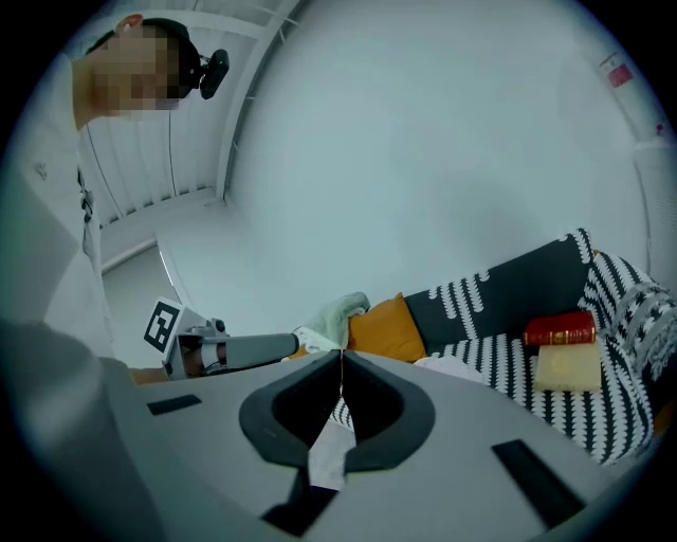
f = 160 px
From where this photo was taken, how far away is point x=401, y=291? 92.0 cm.
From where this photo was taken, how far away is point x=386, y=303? 87.5 cm.
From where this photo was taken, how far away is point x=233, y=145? 129.4 cm.
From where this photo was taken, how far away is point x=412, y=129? 54.6 cm.
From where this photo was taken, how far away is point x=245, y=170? 137.1 cm.
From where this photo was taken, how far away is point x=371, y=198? 81.2 cm.
